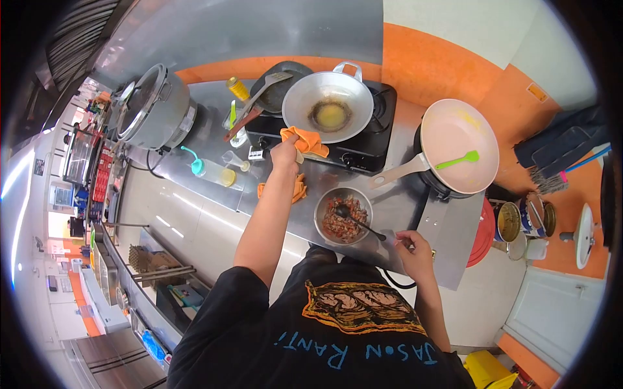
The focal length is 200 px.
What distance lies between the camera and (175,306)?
126.2 centimetres

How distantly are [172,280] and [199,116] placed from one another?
1661 millimetres

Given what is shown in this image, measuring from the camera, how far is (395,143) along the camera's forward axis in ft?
2.484

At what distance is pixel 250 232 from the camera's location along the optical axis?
42.3cm

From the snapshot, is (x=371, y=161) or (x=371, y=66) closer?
(x=371, y=161)

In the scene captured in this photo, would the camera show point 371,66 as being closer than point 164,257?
Yes

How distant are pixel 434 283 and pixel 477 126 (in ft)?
1.803

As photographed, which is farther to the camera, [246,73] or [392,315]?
[246,73]

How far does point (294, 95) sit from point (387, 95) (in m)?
0.348

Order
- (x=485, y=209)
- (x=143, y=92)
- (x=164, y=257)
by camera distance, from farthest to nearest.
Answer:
(x=164, y=257) > (x=485, y=209) > (x=143, y=92)

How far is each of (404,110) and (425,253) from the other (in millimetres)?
658

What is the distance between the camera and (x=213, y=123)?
3.482 ft

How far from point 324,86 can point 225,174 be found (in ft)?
1.900

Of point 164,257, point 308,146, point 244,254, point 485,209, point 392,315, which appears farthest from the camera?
point 164,257

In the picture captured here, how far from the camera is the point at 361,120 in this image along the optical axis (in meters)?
0.579

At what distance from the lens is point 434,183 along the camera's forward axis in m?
0.541

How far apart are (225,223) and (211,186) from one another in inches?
38.77

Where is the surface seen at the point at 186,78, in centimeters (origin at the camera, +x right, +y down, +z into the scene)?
(-104.3, -102.8, 119.5)

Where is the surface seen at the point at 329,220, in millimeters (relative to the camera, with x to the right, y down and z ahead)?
(64, 67, 716)

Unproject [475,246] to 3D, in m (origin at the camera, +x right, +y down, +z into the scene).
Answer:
(1.053, 0.287, 0.944)

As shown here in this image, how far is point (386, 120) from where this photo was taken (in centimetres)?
62.6

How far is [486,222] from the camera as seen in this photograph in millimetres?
942

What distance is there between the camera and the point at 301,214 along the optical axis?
0.811 meters
